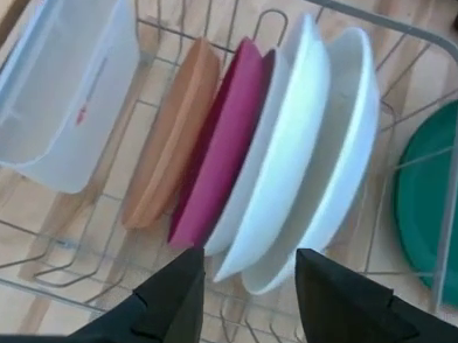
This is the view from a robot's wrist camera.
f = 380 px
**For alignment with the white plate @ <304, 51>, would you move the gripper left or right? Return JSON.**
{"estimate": "right"}

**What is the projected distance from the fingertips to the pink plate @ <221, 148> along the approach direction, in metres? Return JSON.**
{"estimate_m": 0.155}

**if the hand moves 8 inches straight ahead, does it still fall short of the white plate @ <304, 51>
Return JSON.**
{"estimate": false}

